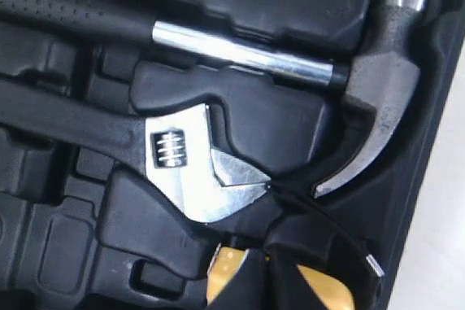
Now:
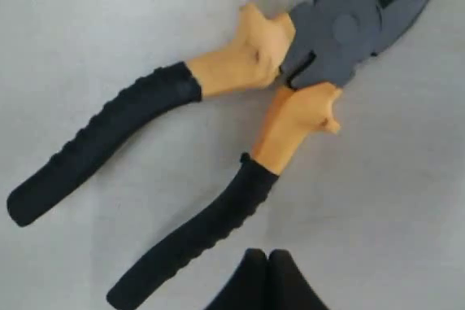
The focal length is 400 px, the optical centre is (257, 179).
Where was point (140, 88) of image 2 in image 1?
out of view
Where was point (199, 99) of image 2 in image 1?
out of view
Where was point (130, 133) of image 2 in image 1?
out of view
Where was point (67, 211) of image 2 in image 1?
out of view
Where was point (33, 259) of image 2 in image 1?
out of view
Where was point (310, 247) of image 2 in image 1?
out of view
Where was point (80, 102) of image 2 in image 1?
out of view
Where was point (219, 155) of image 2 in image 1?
out of view
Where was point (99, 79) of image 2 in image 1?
out of view
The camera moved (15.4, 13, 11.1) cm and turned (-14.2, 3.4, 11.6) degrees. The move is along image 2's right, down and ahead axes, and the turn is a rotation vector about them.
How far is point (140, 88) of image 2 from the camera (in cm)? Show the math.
Match in image 1: out of view, so can't triangulate
Depth: about 11.3 cm
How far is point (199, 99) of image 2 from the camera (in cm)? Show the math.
Match in image 1: out of view, so can't triangulate
Depth: about 11.5 cm
